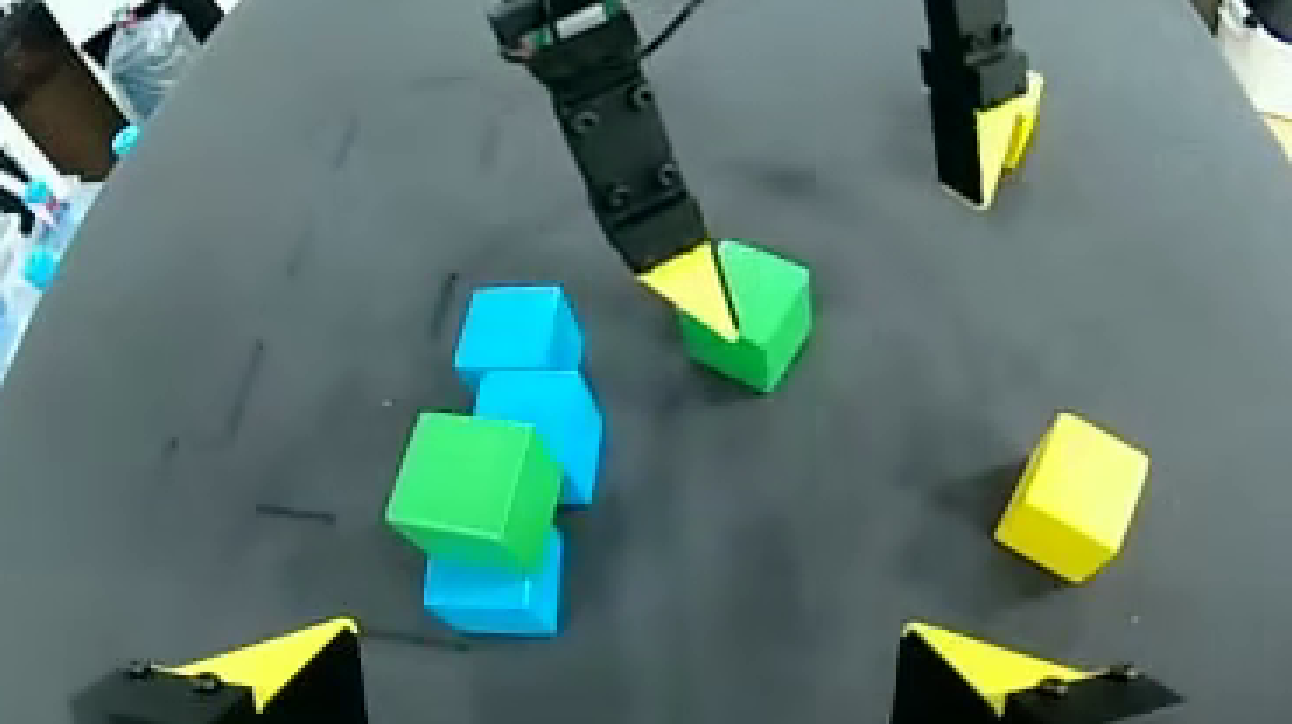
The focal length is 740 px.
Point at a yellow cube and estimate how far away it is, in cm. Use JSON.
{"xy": [1076, 491], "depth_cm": 16.1}
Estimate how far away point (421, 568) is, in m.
0.218
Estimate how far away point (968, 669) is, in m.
0.086
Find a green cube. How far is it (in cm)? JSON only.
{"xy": [477, 480], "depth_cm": 16.4}
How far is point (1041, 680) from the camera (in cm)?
7.8
